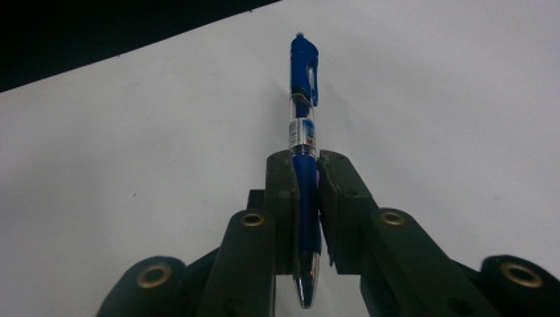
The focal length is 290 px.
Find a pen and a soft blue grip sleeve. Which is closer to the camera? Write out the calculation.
Pen: at (304, 101), depth ~ 13.6 cm
Soft blue grip sleeve: at (304, 161), depth ~ 9.9 cm
Compare the depths: 9.9 < 13.6
Closer to the camera: soft blue grip sleeve
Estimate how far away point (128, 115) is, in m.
0.194
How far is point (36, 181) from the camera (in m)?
0.167
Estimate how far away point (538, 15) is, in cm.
23.2
